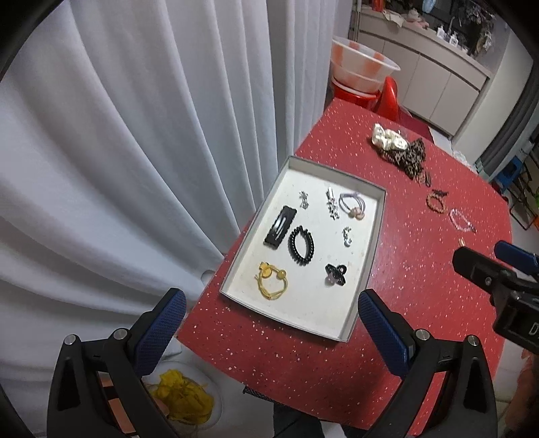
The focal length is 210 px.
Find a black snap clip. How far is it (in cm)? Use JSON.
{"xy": [280, 226], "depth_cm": 36.4}
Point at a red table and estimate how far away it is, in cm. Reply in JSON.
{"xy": [421, 286], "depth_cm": 31.0}
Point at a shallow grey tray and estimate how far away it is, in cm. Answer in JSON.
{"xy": [367, 270], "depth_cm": 31.1}
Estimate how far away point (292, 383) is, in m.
0.26
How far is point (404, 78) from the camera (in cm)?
106.6
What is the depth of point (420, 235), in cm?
35.1
